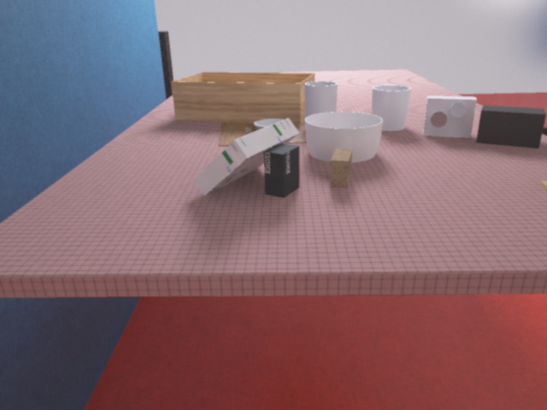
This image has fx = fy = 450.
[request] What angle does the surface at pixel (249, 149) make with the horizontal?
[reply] 49°
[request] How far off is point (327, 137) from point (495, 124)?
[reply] 33.6 centimeters
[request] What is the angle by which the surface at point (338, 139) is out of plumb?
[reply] 3°
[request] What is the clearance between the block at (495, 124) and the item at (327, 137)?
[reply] 20.0 centimeters
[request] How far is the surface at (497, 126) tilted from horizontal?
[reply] 90°
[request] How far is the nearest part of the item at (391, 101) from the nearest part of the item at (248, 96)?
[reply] 15.6 centimeters
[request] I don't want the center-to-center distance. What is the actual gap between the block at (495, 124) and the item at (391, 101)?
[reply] 14.5 centimeters
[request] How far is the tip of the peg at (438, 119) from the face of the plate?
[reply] 0.8 centimeters
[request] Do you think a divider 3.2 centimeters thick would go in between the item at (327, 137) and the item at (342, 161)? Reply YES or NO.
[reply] YES
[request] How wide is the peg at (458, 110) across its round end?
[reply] 2.9 centimeters
